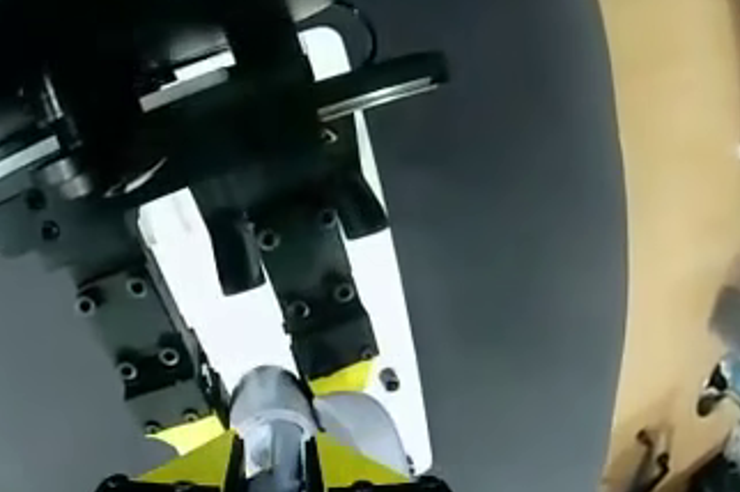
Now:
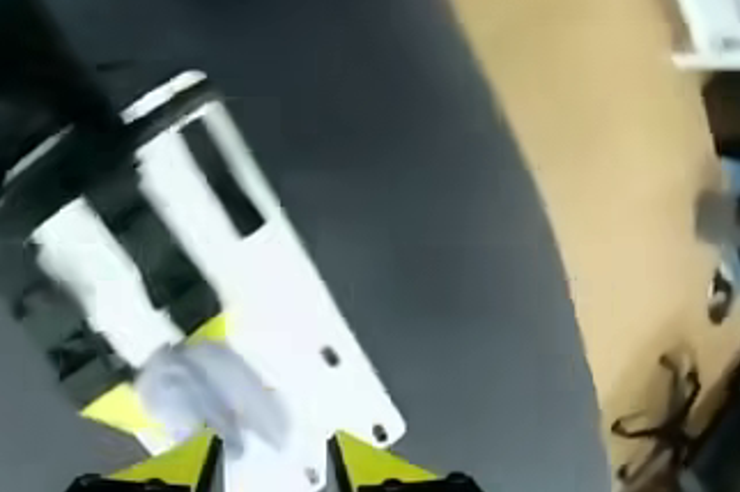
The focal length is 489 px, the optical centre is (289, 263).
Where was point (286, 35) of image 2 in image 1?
[439, 13]
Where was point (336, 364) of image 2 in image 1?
[394, 389]
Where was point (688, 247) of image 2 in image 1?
[698, 333]
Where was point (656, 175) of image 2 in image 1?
[690, 254]
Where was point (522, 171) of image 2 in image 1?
[619, 230]
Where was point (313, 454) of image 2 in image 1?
hidden
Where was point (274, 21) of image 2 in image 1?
out of view
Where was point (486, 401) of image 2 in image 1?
[508, 448]
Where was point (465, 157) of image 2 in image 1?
[574, 200]
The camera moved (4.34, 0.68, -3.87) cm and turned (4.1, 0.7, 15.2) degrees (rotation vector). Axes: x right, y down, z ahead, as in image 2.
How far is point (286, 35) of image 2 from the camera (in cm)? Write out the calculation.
In image 1: (439, 13)
Lens distortion: too large to triangulate
Depth by eye ≈ 27.5 cm
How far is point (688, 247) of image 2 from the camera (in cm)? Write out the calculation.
In image 1: (698, 333)
Lens distortion: too large to triangulate
Depth by eye ≈ 145.6 cm
